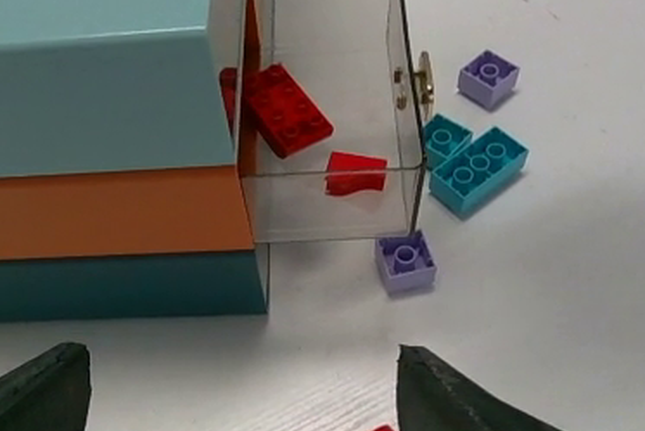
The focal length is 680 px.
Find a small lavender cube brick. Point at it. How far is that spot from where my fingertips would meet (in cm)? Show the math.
Where the fingertips would meet: at (239, 360), depth ~ 14.9 cm
Small lavender cube brick: at (486, 82), depth ~ 51.5 cm
Ahead = object depth - fingertip depth = 51.5 - 14.9 = 36.6 cm
Right of the fingertips ~ 17.5 cm
Down from the fingertips ~ -17.0 cm
Total distance = sqrt(ahead**2 + right**2 + down**2) = sqrt(36.6**2 + 17.5**2 + (-17.0)**2) = 44.0 cm
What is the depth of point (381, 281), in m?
0.456
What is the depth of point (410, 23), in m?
0.578
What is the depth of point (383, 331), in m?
0.438
